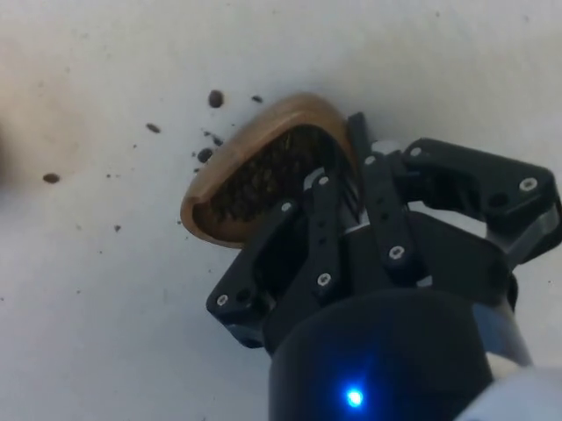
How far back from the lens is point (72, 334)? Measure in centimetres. 46
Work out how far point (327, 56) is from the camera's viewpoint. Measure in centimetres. 28
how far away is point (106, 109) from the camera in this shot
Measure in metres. 0.32
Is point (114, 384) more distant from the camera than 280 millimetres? yep
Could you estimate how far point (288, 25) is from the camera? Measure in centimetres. 28
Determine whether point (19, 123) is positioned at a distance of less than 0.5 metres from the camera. yep
